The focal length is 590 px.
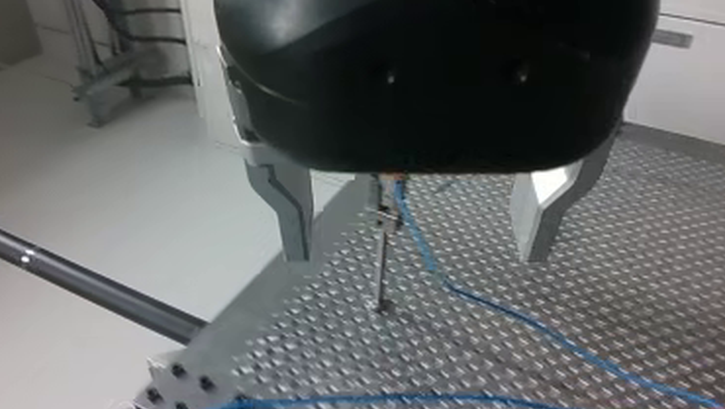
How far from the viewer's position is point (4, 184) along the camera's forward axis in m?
1.938

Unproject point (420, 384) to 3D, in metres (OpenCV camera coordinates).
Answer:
(0.051, 0.159, 0.521)

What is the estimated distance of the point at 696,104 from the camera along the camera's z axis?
126.8 cm

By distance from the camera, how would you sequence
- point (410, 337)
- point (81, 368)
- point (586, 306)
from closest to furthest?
1. point (410, 337)
2. point (586, 306)
3. point (81, 368)

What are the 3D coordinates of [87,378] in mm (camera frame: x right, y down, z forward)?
(-640, 406, 1391)

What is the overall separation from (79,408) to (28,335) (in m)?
0.279

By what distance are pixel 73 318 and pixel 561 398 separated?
4.500 feet

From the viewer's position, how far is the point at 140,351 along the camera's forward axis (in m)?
1.448

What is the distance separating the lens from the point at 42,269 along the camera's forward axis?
66.9 cm

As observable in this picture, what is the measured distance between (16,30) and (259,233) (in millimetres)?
1698

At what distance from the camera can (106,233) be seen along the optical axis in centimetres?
175.0

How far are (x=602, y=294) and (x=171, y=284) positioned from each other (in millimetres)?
1250

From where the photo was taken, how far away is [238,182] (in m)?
1.942

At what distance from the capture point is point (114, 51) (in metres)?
2.231

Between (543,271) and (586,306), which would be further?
(543,271)

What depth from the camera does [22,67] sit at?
259.8 centimetres

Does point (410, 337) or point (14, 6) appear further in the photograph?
point (14, 6)

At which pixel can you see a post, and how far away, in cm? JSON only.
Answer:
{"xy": [383, 255], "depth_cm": 55.1}
